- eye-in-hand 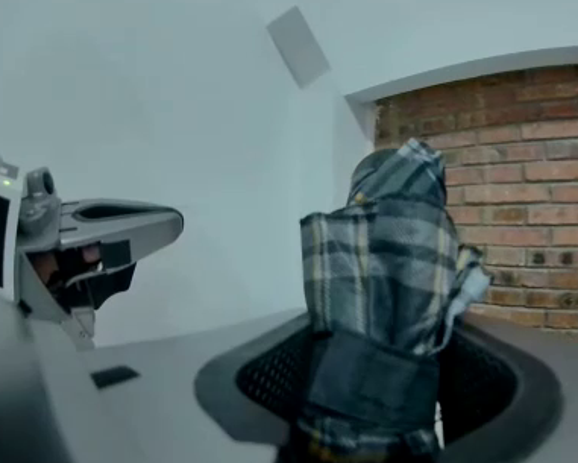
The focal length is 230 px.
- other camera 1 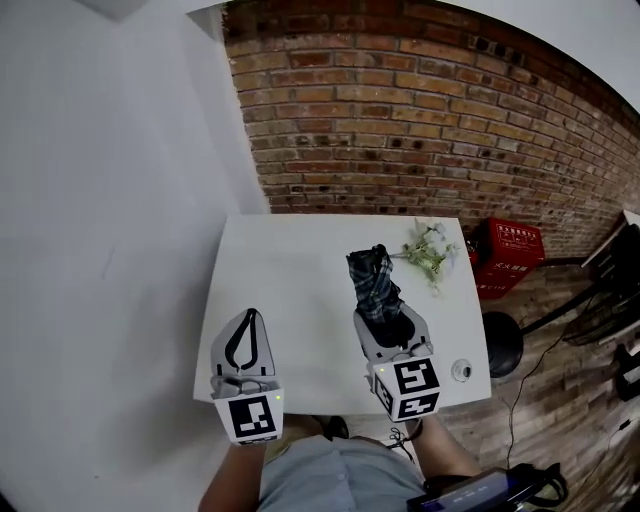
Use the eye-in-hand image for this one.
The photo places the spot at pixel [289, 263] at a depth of 76.5cm.
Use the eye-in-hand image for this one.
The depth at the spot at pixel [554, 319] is 33.6cm.
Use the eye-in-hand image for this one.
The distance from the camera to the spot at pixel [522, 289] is 40.7cm.
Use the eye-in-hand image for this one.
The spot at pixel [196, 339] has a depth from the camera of 57.2cm.
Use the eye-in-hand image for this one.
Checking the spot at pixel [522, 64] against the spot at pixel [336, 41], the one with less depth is the spot at pixel [522, 64].
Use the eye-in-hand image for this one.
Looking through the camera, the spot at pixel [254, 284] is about 68.3cm away.
